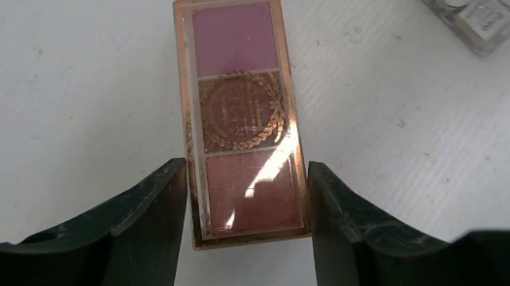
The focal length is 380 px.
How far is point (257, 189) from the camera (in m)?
0.15
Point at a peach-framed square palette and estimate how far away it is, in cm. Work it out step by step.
Position in the image: (248, 192)
Endpoints: (184, 124), (296, 112)
Span in the image = √((296 - 184)² + (124 - 112)²) = 113 px
Real span ≈ 4.4 cm
Depth = focal length × real span / span in the image = 380 × 4.4 / 113 = 14.8 cm
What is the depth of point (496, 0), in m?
0.19
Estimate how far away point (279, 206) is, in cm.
14.4
